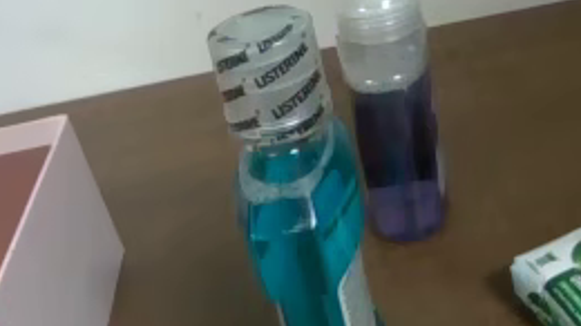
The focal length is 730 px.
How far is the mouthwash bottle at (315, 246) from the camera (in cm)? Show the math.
Real size ≈ 3.4 cm
Endpoints: (254, 258), (361, 238)
Apparent size = √((361 - 254)² + (258 - 238)²) = 109 px
Distance from the camera = focal length × real size / apparent size = 730 × 3.4 / 109 = 22.8 cm
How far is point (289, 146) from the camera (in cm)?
21.3
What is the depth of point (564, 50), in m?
0.550
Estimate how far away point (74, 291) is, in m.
0.331
